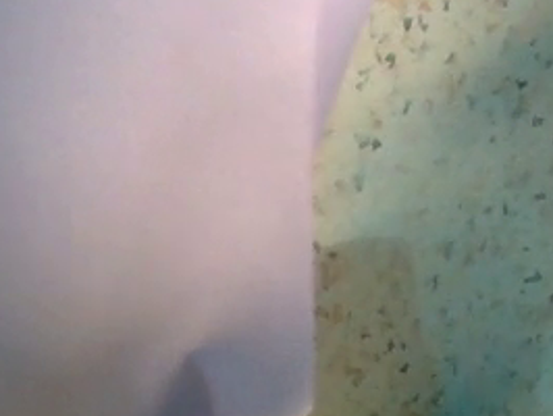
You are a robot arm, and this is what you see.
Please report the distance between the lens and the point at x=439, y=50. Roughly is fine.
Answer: About 11 centimetres.
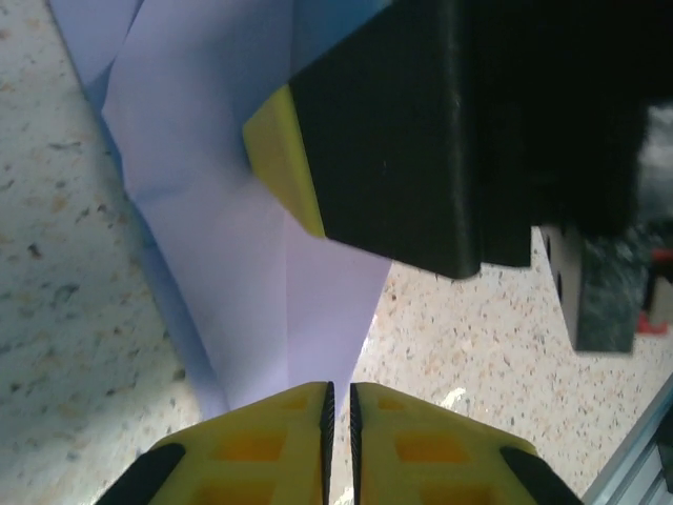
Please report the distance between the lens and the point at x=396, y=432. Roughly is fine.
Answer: About 7 centimetres.
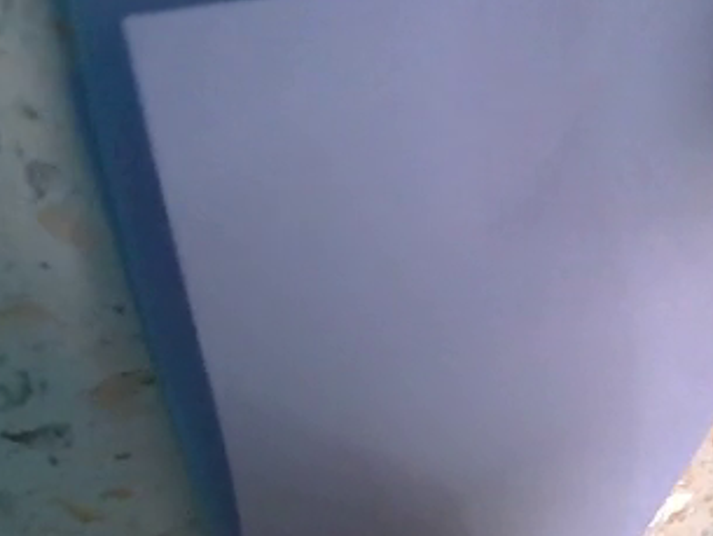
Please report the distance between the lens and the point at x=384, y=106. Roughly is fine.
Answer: About 7 centimetres.
